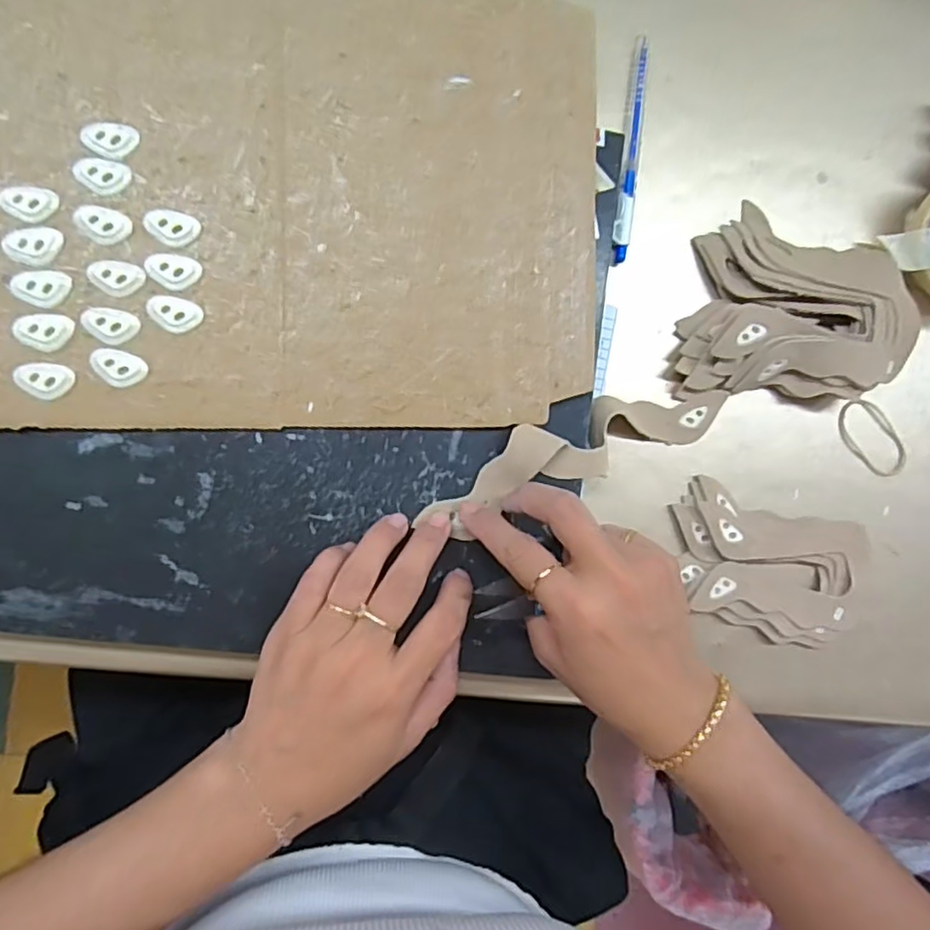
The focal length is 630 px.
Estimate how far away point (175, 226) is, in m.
0.305
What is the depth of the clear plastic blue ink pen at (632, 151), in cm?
37.3
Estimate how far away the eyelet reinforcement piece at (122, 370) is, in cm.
30.4
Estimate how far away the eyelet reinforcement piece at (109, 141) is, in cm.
30.2
